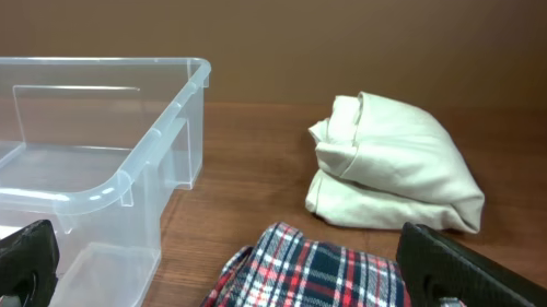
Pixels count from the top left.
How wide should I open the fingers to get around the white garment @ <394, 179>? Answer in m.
0.139 m
